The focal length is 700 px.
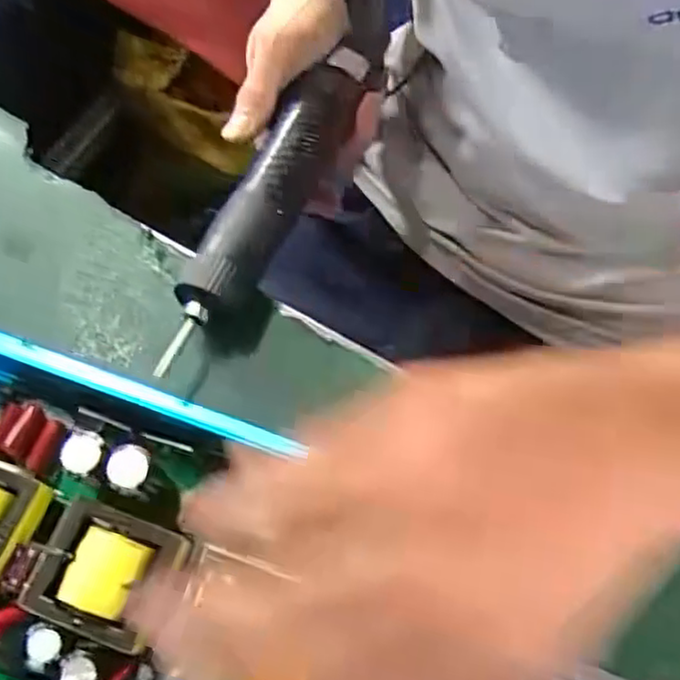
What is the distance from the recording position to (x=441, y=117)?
1.458 ft

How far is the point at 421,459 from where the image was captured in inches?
7.58

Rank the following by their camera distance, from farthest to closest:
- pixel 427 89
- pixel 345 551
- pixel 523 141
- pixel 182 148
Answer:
pixel 182 148 → pixel 427 89 → pixel 523 141 → pixel 345 551

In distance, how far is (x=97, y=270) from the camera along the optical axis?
14.13 inches

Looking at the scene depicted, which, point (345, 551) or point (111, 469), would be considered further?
point (111, 469)

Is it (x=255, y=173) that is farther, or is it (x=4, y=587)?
(x=255, y=173)

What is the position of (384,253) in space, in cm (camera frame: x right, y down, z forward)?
(3.0, -5.9, 47.9)

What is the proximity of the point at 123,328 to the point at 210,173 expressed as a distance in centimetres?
90.3

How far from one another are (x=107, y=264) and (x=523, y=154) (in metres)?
0.237

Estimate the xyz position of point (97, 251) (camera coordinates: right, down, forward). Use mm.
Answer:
(-127, -46, 363)

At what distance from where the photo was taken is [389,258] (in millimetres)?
480

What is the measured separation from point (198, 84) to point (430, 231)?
31.79 inches

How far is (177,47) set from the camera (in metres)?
1.028

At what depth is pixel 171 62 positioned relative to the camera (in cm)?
103.2

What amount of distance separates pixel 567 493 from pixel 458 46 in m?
0.296

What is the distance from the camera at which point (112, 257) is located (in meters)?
0.361

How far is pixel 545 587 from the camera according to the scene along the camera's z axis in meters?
0.180

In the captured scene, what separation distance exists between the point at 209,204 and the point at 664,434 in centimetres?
108.4

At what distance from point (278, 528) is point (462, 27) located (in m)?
0.317

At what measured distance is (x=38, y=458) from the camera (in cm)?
28.8

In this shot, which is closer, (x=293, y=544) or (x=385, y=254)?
(x=293, y=544)

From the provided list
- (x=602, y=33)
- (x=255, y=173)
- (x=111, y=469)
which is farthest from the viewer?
(x=255, y=173)

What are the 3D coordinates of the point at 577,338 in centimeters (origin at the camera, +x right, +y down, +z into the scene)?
(15.1, -0.1, 44.4)
